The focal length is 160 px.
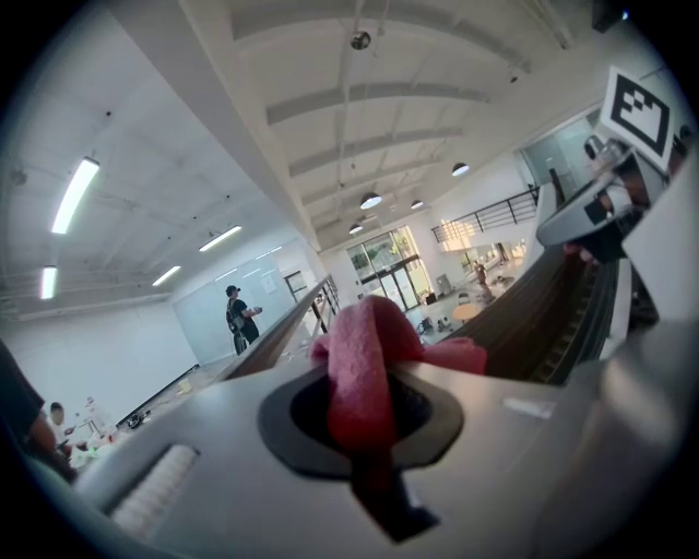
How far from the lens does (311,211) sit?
229.52 inches

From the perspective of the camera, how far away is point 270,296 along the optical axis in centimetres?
439.5

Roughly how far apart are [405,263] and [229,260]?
7.700 m

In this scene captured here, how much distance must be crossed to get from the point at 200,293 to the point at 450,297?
34.765 ft

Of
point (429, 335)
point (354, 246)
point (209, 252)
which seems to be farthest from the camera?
point (354, 246)

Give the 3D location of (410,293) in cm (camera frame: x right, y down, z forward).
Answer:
(315.6, 113.2, 846.4)

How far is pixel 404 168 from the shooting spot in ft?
16.692

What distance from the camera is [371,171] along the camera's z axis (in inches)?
193.38

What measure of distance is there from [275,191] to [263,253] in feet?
11.217

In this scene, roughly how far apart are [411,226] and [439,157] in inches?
144.16

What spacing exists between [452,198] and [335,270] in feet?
20.283

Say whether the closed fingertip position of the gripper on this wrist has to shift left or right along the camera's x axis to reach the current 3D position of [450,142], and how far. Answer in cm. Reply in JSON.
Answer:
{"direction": "right", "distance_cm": 353.6}

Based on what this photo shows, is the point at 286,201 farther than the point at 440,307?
No

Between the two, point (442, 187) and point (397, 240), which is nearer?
point (442, 187)

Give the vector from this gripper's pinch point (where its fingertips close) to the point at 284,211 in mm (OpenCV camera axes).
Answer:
(-920, -888, 1973)

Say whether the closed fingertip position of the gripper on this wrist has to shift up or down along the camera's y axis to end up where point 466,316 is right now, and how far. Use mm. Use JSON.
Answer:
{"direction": "down", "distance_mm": 1367}

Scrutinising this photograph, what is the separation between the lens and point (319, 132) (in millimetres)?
2704

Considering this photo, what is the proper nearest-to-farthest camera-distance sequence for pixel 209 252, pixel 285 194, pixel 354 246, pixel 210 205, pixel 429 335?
pixel 285 194
pixel 210 205
pixel 209 252
pixel 429 335
pixel 354 246

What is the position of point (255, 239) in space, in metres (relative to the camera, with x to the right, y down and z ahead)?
(-2.851, -0.964, 4.422)

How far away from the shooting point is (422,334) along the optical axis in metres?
5.961

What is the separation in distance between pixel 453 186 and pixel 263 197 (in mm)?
6799

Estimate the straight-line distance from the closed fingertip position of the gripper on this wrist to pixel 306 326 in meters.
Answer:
4.815

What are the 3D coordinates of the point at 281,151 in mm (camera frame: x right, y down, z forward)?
(-1413, -2449, 2731)

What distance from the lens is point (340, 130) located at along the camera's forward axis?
2.844 meters

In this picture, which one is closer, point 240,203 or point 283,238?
point 240,203

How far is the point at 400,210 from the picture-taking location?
24.796ft

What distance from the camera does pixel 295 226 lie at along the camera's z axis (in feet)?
9.417
